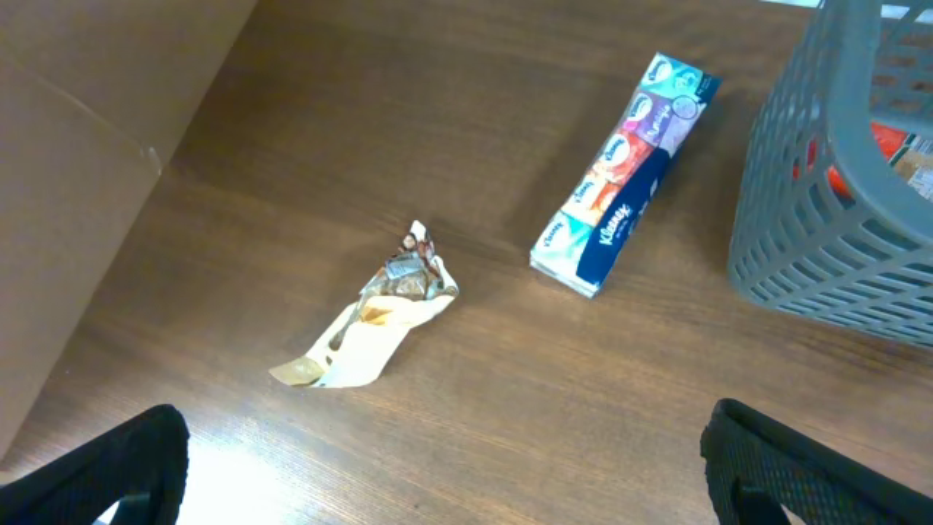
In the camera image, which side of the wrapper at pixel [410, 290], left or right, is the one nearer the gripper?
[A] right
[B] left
[A]
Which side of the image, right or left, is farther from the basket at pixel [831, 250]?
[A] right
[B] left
[B]
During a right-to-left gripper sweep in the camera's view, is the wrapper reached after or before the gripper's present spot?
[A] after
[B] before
[A]
